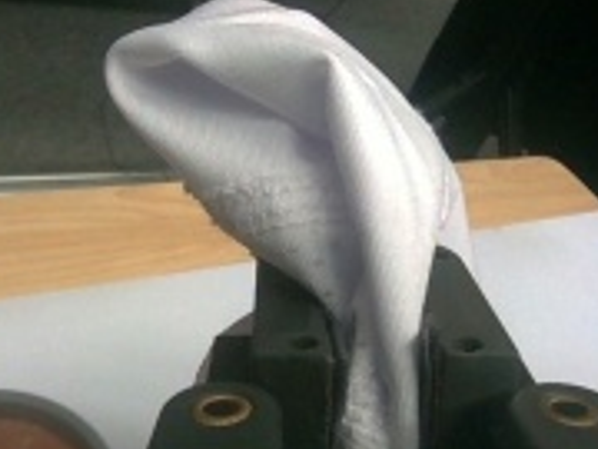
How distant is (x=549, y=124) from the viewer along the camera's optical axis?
4.880 feet

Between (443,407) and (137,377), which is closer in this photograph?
(443,407)

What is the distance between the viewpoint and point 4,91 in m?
1.477

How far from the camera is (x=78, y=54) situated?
1.657 meters

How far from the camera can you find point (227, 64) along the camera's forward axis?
0.101m

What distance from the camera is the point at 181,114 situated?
0.103m

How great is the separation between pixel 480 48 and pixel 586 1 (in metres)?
0.230

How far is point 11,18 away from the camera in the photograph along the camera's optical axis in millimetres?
1671

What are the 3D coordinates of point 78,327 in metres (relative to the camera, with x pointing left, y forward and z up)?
(0.113, 0.364, -0.053)

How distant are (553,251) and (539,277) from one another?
0.043m

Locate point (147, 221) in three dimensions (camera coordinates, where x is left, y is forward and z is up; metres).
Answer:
(0.099, 0.469, 0.001)

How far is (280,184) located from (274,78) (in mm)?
15

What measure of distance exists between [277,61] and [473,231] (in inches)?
18.96

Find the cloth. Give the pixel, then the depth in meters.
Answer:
(313, 157), 0.099 meters

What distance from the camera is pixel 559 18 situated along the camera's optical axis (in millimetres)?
1501

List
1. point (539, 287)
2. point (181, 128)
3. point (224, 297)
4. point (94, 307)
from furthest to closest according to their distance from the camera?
point (539, 287), point (224, 297), point (94, 307), point (181, 128)

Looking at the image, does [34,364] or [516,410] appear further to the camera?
[34,364]

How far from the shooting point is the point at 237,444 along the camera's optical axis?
0.066 metres
